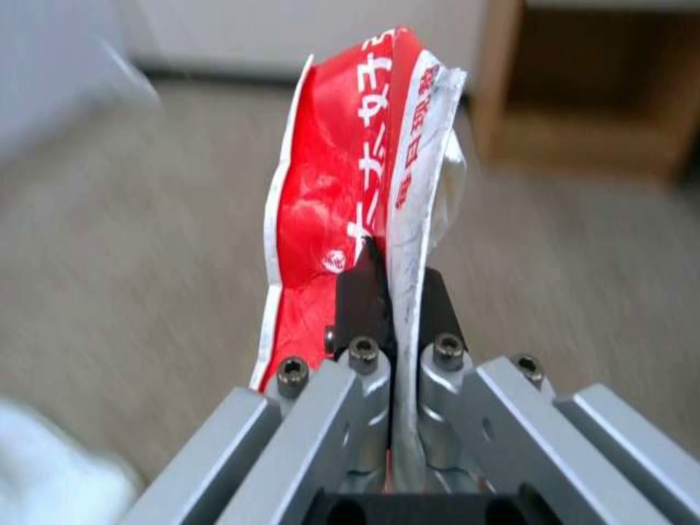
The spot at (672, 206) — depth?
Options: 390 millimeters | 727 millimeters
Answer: 727 millimeters
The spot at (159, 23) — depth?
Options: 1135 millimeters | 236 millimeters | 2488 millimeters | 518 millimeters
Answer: 1135 millimeters
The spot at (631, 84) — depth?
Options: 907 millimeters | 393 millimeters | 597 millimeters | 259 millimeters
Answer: 907 millimeters
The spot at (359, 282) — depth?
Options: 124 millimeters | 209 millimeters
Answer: 124 millimeters
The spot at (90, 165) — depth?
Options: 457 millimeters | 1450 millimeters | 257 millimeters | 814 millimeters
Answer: 814 millimeters
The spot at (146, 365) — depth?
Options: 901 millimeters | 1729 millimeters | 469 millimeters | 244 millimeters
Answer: 469 millimeters
